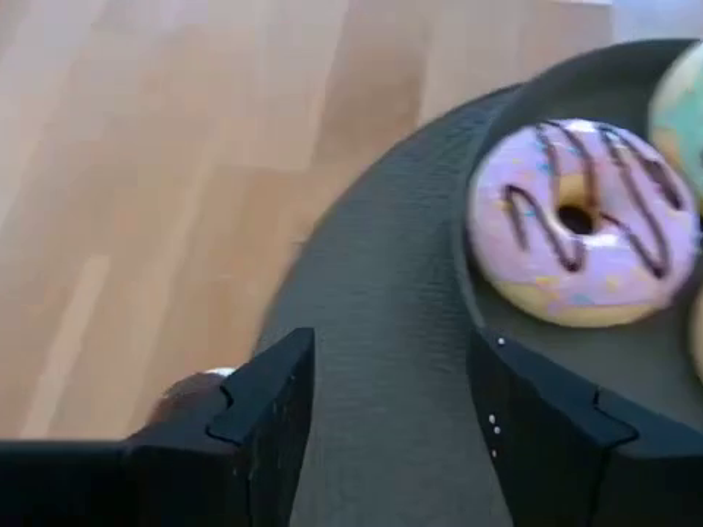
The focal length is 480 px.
the pink donut at (x=583, y=220) camera distance ... 176 millimetres
the point at (x=450, y=69) camera range ... 241 millimetres
nearest pick (the point at (x=358, y=97), the point at (x=680, y=415)) ... The point at (x=680, y=415)
measured depth of the point at (x=9, y=170) ... 238 millimetres
distance from the pink donut at (x=583, y=220) to the point at (x=261, y=189) ... 137 millimetres
estimated depth of the point at (x=438, y=311) ... 186 millimetres
viewer distance to the point at (x=104, y=53) ... 268 millimetres
